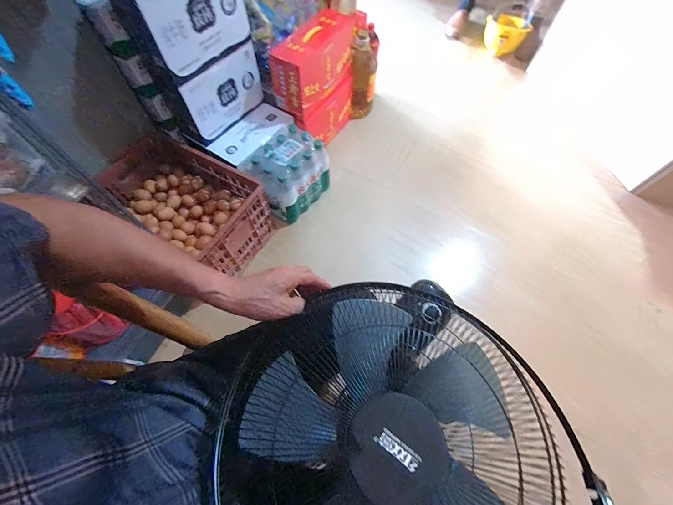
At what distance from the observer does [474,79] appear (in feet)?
5.555

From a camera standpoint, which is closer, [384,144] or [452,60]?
[384,144]

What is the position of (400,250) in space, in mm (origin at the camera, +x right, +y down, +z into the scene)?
(276, -9, 1274)

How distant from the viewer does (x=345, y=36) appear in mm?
993

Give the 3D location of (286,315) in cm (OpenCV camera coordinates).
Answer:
(-6.4, 8.0, 38.1)

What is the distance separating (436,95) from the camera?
4.842 ft

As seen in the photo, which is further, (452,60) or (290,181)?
(452,60)

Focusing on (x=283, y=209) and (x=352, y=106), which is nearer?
(x=283, y=209)

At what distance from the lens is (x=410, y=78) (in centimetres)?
143.3

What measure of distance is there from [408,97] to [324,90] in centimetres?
49.0

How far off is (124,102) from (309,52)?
603 mm

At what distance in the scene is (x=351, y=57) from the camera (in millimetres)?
1179

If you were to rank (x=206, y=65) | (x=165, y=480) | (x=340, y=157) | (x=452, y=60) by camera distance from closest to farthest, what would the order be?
(x=165, y=480), (x=206, y=65), (x=340, y=157), (x=452, y=60)

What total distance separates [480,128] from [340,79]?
0.753 meters

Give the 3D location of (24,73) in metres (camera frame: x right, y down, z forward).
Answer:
(-0.793, -0.455, 0.755)

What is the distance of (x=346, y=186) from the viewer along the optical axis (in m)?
1.166

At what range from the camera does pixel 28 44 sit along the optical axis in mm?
699

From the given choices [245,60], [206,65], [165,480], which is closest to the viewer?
[165,480]

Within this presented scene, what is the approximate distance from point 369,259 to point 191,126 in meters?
0.832

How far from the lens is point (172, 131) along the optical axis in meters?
1.022

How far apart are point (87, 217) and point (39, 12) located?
63.8 cm

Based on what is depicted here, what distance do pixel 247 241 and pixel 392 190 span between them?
0.681 m

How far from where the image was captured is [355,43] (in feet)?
3.836
